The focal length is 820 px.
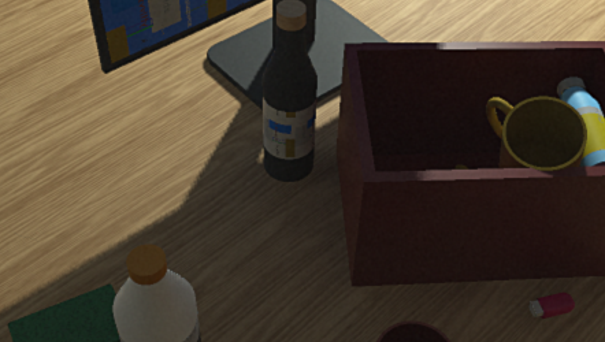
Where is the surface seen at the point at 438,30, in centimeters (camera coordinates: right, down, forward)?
(19.7, -20.3, 117.7)

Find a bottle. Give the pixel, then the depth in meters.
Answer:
(289,99), 0.877 meters

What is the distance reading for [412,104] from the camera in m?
0.944

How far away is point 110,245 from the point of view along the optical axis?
0.910 metres

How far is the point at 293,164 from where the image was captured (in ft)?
3.133

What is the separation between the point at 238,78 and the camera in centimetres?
108.2

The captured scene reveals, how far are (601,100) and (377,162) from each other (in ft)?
0.889

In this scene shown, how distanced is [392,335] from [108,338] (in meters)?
0.265

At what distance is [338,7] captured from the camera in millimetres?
1191

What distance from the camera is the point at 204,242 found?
91.5 centimetres

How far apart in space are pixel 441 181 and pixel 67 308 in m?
0.378

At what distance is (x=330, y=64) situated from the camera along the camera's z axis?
1.105m

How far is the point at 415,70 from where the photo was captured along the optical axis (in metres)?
0.905

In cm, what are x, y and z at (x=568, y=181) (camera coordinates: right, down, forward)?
(25.3, 1.0, 76.9)
